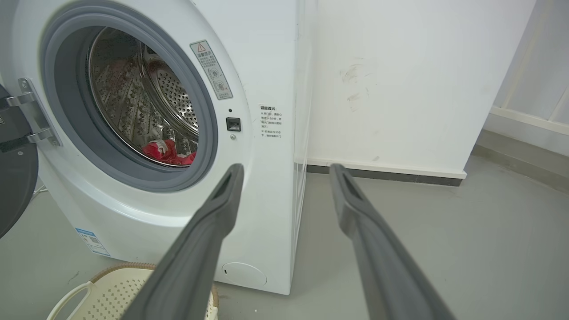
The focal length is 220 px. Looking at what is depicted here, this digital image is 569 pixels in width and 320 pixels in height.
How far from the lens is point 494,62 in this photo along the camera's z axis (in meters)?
0.706

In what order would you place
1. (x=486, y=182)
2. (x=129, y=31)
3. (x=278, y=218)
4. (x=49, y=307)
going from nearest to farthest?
(x=129, y=31), (x=278, y=218), (x=49, y=307), (x=486, y=182)

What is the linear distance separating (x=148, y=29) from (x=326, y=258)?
0.695m

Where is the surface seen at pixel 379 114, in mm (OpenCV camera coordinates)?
(386, -168, 864)

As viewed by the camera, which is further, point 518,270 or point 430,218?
point 430,218

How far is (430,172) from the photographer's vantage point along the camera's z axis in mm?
935

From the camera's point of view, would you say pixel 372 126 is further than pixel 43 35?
Yes

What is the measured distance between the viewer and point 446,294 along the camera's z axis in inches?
21.58

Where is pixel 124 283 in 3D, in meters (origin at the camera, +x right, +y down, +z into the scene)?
(-0.375, 0.301, 0.502)

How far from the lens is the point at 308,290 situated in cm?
58.6

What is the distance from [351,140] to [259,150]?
692mm

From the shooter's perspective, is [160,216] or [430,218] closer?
[160,216]

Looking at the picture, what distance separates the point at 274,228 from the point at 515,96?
1488mm

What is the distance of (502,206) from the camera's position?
2.731ft

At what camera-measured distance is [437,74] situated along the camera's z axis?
756mm

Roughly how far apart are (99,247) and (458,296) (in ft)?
3.313

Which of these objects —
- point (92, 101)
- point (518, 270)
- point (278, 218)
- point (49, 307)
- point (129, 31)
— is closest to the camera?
point (129, 31)

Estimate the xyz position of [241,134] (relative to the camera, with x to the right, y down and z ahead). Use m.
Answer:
(-0.065, -0.036, 0.351)

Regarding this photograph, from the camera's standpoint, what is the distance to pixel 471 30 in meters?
0.674

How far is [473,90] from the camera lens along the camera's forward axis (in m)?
0.758

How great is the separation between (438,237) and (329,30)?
80.0 centimetres

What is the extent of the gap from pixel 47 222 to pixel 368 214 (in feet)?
3.898

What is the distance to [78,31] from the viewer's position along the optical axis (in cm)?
33.6
